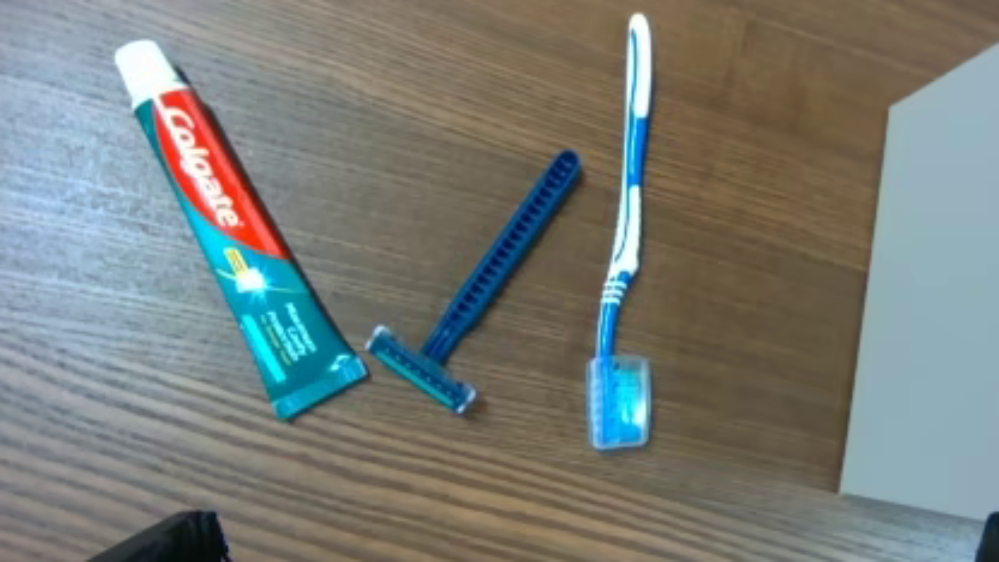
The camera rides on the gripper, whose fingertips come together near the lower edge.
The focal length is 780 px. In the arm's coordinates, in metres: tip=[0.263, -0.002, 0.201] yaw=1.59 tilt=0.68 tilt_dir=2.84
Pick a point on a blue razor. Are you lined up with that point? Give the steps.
Blue razor: pixel (488, 279)
Spot straight below the gripper: (464, 460)
Gap right in the image ≈ 0.006 m
Gap up in the image ≈ 0.070 m
Image right, in the arm's axes = (cos(yaw), sin(yaw)) = (cos(1.59), sin(1.59)) = (-0.019, 1.000)
Image up, in the arm's axes = (-sin(yaw), cos(yaw)) = (-1.000, -0.019)
Move = gap right · image right + gap up · image up = 0.006 · (-0.019, 1.000) + 0.070 · (-1.000, -0.019) = (-0.070, 0.005) m
Goal = tip + move = (0.263, -0.002) + (-0.070, 0.005) = (0.193, 0.003) m
Distance to move = √((-0.070)² + 0.005²) = 0.070 m
Lined up (within 0.02 m)? 0.070 ≥ 0.02, so no
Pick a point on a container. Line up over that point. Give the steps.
Container: pixel (940, 299)
Spot straight below the gripper: (464, 460)
Gap right in the image ≈ 0.176 m
Gap up in the image ≈ 0.063 m
Image right, in the arm's axes = (cos(yaw), sin(yaw)) = (cos(1.59), sin(1.59)) = (-0.019, 1.000)
Image up, in the arm's axes = (-sin(yaw), cos(yaw)) = (-1.000, -0.019)
Move = gap right · image right + gap up · image up = 0.176 · (-0.019, 1.000) + 0.063 · (-1.000, -0.019) = (-0.066, 0.175) m
Goal = tip + move = (0.263, -0.002) + (-0.066, 0.175) = (0.197, 0.173) m
Distance to move = √((-0.066)² + 0.175²) = 0.187 m
Lined up before moving (within 0.02 m)? 0.187 ≥ 0.02, so no
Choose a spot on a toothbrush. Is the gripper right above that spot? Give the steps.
Toothbrush: pixel (625, 202)
Spot straight below the gripper: (464, 460)
Gap right in the image ≈ 0.062 m
Gap up in the image ≈ 0.106 m
Image right, in the arm's axes = (cos(yaw), sin(yaw)) = (cos(1.59), sin(1.59)) = (-0.019, 1.000)
Image up, in the arm's axes = (-sin(yaw), cos(yaw)) = (-1.000, -0.019)
Move = gap right · image right + gap up · image up = 0.062 · (-0.019, 1.000) + 0.106 · (-1.000, -0.019) = (-0.107, 0.060) m
Goal = tip + move = (0.263, -0.002) + (-0.107, 0.060) = (0.156, 0.058) m
Distance to move = √((-0.107)² + 0.060²) = 0.123 m
Lined up (within 0.02 m)? 0.123 ≥ 0.02, so no
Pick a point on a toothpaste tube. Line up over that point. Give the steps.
Toothpaste tube: pixel (231, 229)
Spot straight below the gripper: (464, 460)
Gap right in the image ≈ -0.086 m
Gap up in the image ≈ 0.082 m
Image right, in the arm's axes = (cos(yaw), sin(yaw)) = (cos(1.59), sin(1.59)) = (-0.019, 1.000)
Image up, in the arm's axes = (-sin(yaw), cos(yaw)) = (-1.000, -0.019)
Move = gap right · image right + gap up · image up = -0.086 · (-0.019, 1.000) + 0.082 · (-1.000, -0.019) = (-0.080, -0.088) m
Goal = tip + move = (0.263, -0.002) + (-0.080, -0.088) = (0.183, -0.090) m
Distance to move = √((-0.080)² + (-0.088)²) = 0.119 m
Lined up before moving (within 0.02 m)? 0.119 ≥ 0.02, so no
